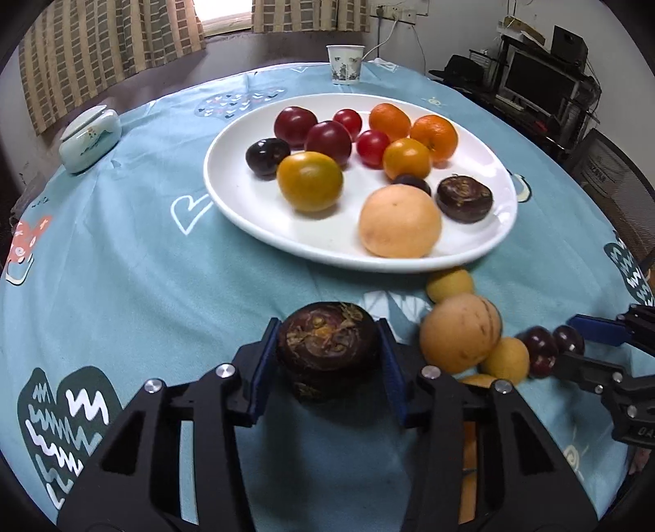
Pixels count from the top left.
Report the point-to-point distance between the surface at column 209, row 319 and the dark brown wrinkled fruit at column 328, row 344. I need it in mm.
Answer: ~71 millimetres.
How far away does the dark brown wrinkled fruit at column 328, row 344 sit from the point where this was shot, in mm?
Answer: ~98 millimetres.
I'm trying to figure out how much farther back the surface at column 175, row 235 is than the surface at column 470, row 304. Any idea, in mm?
Answer: ~70 millimetres.
Please report the distance between the lens and the paper cup at column 345, row 64. I need it in mm.
Answer: ~359 millimetres.
